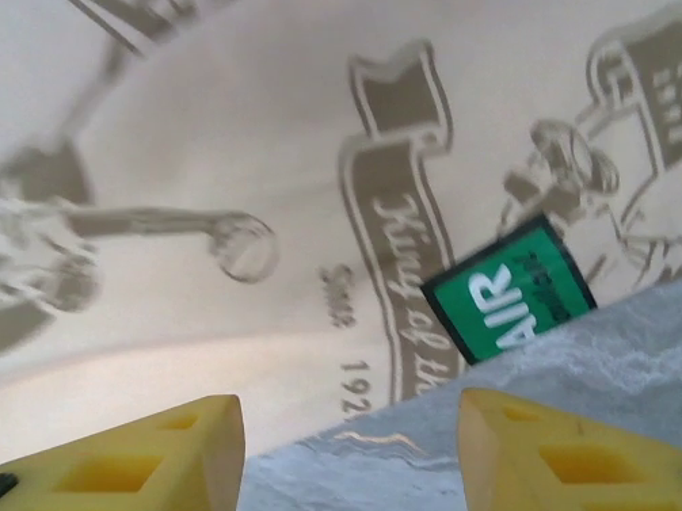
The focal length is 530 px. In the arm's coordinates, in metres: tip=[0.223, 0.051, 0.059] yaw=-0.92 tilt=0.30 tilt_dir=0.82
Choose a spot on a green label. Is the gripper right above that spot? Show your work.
Green label: pixel (506, 288)
Going straight down, the gripper lands at: (360, 325)
Offset right in the image ≈ 0.038 m
Offset up in the image ≈ 0.010 m
Image right, in the arm's axes = (cos(yaw), sin(yaw)) = (cos(-0.92), sin(-0.92)) = (0.606, -0.796)
Image up, in the arm's axes = (-sin(yaw), cos(yaw)) = (0.796, 0.606)
Move = offset right · image right + offset up · image up = 0.038 · (0.606, -0.796) + 0.010 · (0.796, 0.606) = (0.031, -0.024) m
New position = tip + move = (0.223, 0.051) + (0.031, -0.024) = (0.254, 0.027) m
Distance to move = √(0.031² + (-0.024)²) = 0.039 m
Lined up (within 0.02 m)? 0.039 ≥ 0.02, so no
